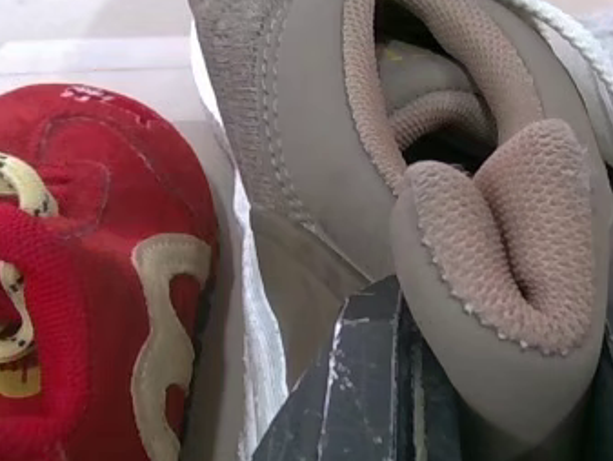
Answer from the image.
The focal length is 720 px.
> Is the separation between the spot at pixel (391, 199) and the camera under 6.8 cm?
No
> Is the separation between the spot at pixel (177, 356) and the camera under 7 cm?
No
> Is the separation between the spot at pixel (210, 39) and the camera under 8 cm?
No
